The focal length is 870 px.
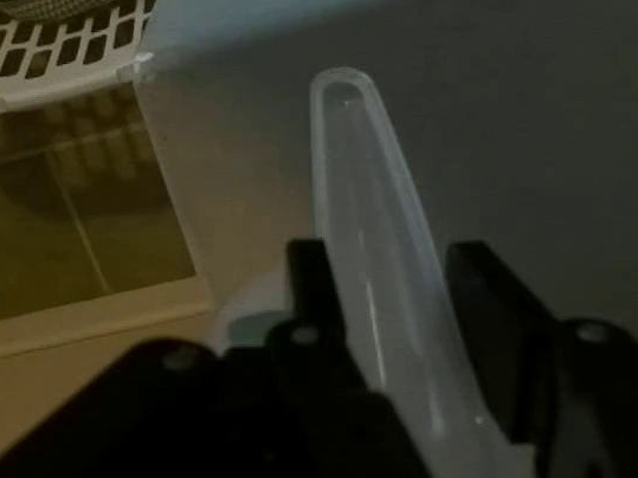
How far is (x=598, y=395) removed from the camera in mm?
108

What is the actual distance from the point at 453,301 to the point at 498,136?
0.141m

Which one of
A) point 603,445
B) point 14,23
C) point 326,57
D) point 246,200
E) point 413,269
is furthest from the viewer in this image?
point 14,23

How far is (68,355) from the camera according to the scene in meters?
1.251

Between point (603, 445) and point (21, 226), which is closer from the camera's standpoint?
point (603, 445)

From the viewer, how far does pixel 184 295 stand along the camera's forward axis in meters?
1.289

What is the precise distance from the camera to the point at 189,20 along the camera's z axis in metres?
0.302

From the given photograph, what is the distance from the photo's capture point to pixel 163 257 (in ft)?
4.197

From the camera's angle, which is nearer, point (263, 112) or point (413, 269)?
point (413, 269)

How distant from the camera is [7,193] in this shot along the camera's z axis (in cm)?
119.9

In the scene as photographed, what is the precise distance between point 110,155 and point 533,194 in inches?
37.13

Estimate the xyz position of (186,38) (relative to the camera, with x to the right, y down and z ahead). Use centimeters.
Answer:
(-4.5, -6.8, 28.9)

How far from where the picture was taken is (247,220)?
0.321 m

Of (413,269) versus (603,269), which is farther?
(603,269)

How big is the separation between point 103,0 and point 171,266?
1.484 feet

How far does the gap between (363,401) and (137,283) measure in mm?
1230

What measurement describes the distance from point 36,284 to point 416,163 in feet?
3.553

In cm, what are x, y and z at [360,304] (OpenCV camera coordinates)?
(0.9, 1.5, 19.7)

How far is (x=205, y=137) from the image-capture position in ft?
0.988

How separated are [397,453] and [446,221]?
23.3 centimetres

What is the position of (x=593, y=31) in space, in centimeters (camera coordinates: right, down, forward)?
(8.8, -6.7, 28.6)

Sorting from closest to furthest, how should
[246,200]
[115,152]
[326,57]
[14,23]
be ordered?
[326,57] → [246,200] → [14,23] → [115,152]

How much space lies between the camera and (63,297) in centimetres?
130.2
